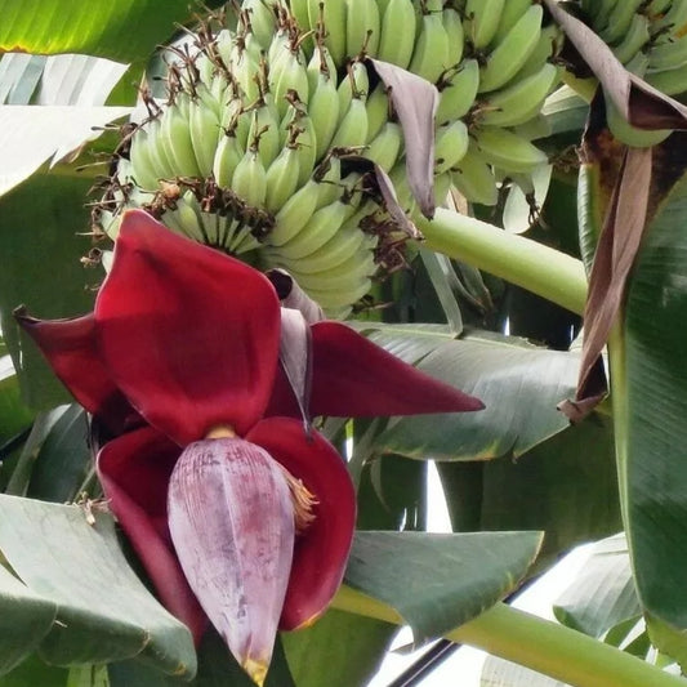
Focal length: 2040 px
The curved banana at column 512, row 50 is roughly 3cm across.
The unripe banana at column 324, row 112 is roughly 3cm across.
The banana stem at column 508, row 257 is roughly 5cm across.
